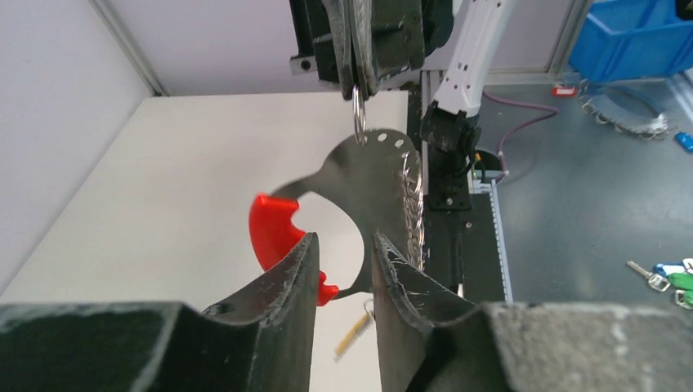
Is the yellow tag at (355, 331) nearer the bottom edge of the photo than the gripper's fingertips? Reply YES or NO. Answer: YES
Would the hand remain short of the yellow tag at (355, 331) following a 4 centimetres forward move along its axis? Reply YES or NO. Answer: YES
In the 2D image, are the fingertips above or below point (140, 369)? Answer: above
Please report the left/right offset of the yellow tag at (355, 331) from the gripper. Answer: 13 millimetres to the right
